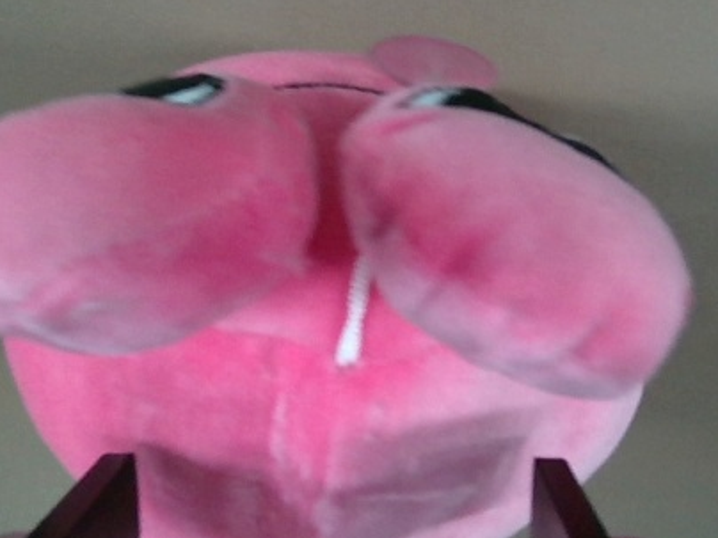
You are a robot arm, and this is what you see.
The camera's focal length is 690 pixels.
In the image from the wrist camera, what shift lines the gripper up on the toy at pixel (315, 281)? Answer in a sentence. Shift it 0.4 cm to the left and 5.1 cm up.
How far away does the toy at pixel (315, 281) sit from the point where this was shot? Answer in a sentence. I'd estimate 14.1 cm.
